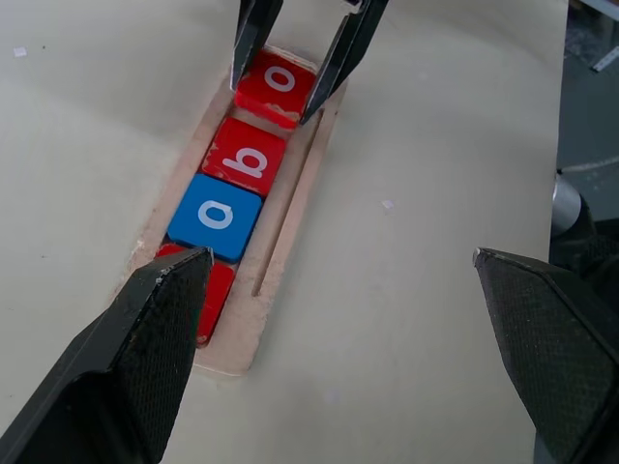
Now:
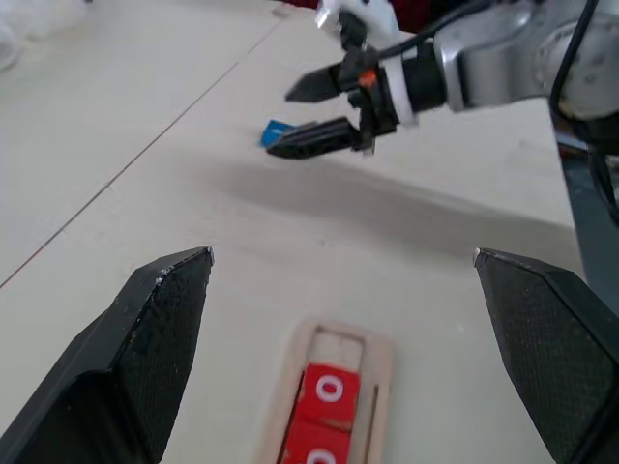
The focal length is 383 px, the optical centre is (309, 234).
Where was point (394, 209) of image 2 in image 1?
out of view
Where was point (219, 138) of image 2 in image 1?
out of view
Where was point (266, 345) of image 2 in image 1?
[201, 54]
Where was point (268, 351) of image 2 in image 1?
[202, 59]
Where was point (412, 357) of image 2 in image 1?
[365, 91]
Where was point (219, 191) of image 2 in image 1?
out of view
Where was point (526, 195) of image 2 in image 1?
out of view
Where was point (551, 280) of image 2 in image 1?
on the gripper
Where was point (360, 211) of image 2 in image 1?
out of view
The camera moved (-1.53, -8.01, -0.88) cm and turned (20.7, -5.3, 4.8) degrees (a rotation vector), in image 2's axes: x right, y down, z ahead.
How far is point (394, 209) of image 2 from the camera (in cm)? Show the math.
Same point in image 1: out of view, so can't triangulate
Estimated depth ≈ 31.8 cm
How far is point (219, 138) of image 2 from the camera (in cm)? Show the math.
Same point in image 1: out of view, so can't triangulate
Estimated depth ≈ 34.8 cm
